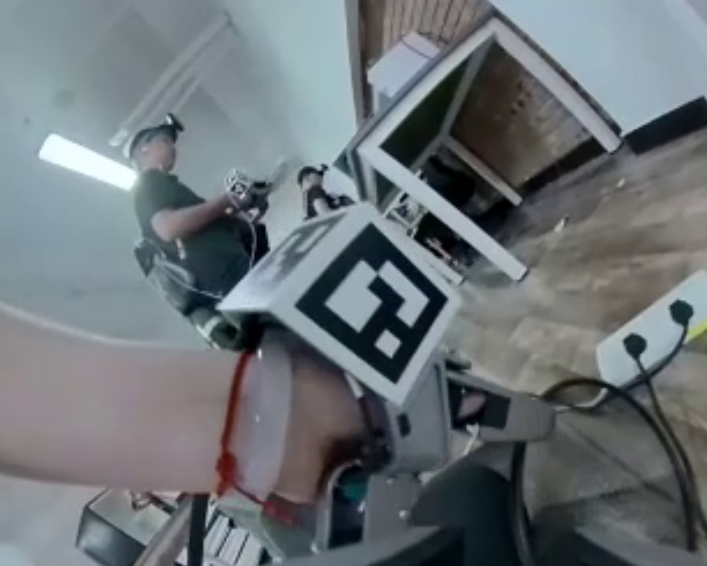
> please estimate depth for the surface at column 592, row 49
0.794 m
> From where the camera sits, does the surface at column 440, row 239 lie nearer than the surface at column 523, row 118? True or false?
false
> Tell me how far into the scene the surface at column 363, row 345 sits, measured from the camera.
0.139 m
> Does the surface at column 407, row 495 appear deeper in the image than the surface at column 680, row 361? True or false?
false
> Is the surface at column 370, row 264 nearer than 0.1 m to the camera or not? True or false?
false
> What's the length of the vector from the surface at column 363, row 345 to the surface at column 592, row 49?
1.176 m
